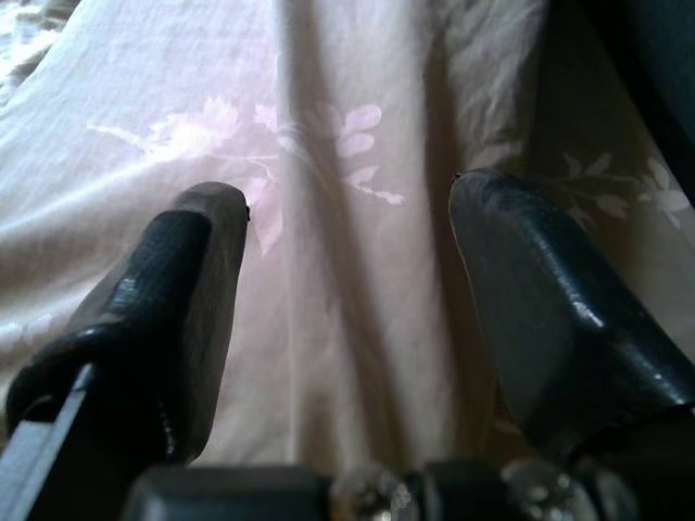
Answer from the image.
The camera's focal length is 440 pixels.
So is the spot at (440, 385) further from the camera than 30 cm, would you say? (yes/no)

No.

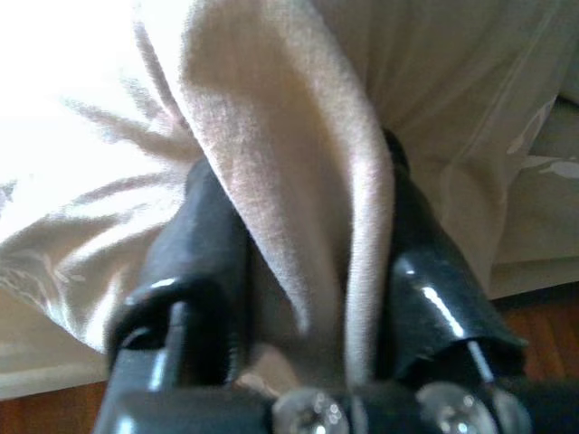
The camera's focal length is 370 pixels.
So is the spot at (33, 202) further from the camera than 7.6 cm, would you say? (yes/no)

Yes.

